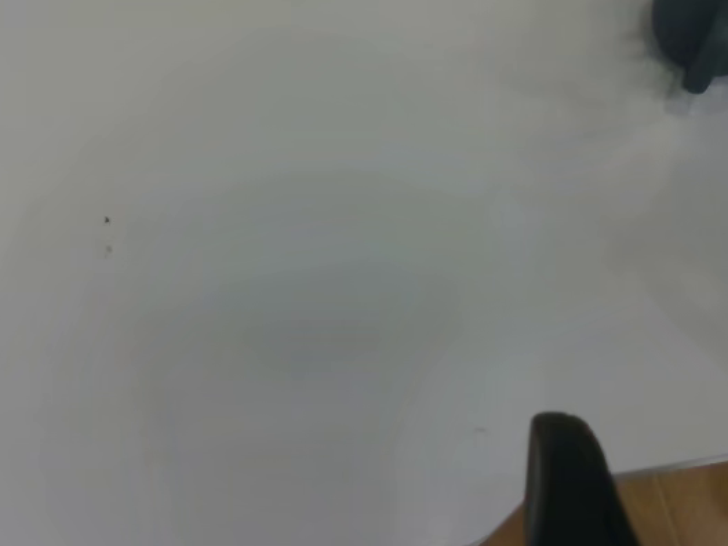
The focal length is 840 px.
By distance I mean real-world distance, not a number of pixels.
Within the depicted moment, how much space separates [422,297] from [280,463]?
5.20 inches

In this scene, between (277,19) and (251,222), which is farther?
(277,19)

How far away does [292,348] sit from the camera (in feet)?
1.666

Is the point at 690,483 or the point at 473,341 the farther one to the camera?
the point at 690,483

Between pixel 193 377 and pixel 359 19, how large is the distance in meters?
0.286

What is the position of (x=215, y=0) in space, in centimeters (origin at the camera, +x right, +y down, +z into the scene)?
(-10.7, -19.8, 62.2)

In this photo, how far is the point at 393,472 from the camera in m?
0.476

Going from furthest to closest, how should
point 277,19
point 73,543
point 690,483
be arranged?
point 690,483 > point 277,19 > point 73,543

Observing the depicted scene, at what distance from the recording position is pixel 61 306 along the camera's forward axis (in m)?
0.520

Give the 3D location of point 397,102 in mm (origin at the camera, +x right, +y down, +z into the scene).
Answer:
(23, -118, 583)

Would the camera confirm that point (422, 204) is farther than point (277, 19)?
No

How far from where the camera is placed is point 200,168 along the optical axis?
56.1 centimetres

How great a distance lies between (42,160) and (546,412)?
1.181ft

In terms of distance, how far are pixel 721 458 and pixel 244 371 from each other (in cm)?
27.9

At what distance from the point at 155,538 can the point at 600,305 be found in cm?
29.2

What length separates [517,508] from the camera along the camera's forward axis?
0.465 meters

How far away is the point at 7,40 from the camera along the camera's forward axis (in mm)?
606

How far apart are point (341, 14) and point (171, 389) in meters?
0.297

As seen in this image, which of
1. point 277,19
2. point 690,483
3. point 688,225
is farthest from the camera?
point 690,483

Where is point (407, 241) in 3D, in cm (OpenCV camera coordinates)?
(2.8, -2.0, 53.7)

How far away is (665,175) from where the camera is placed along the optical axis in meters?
0.557

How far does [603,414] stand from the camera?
489 mm

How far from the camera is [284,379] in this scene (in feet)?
1.638
